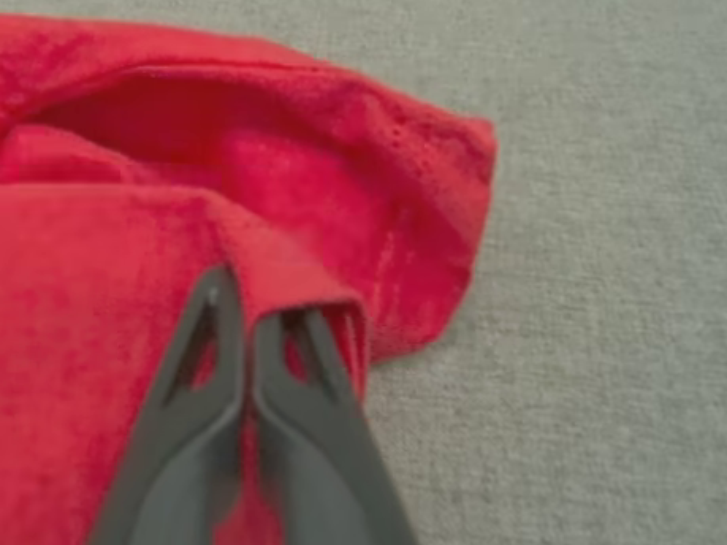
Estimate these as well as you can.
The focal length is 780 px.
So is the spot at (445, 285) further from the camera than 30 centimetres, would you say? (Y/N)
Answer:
N
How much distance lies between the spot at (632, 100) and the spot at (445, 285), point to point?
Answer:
9.9 centimetres
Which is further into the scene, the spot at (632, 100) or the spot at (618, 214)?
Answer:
the spot at (632, 100)
